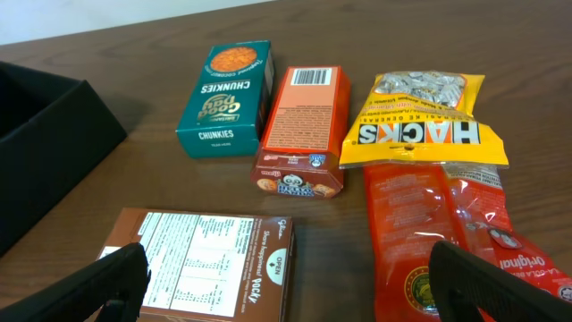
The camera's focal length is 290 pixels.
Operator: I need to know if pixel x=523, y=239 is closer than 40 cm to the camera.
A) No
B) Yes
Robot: B) Yes
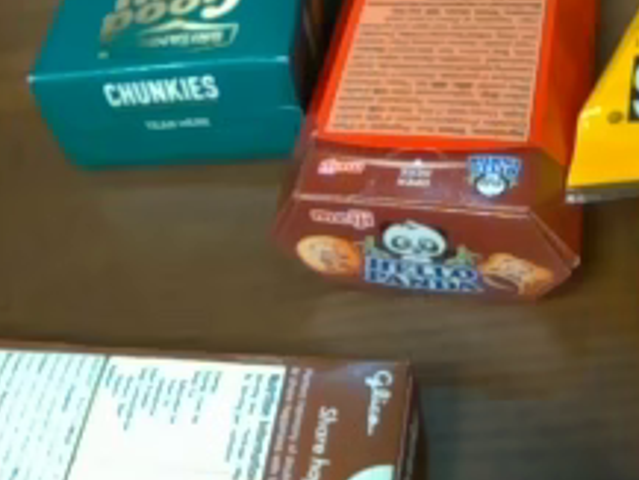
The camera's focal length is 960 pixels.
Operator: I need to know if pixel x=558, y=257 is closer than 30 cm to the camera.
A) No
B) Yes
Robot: B) Yes
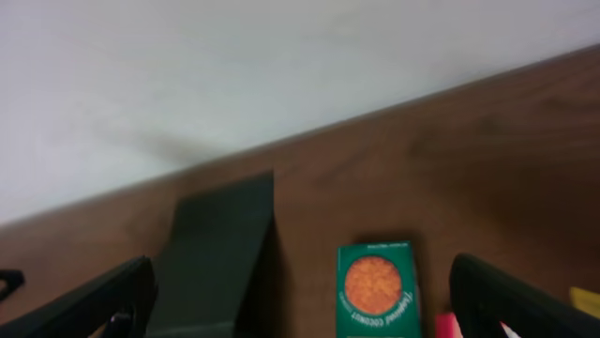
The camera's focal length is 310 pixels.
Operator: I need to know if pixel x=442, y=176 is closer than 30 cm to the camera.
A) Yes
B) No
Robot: B) No
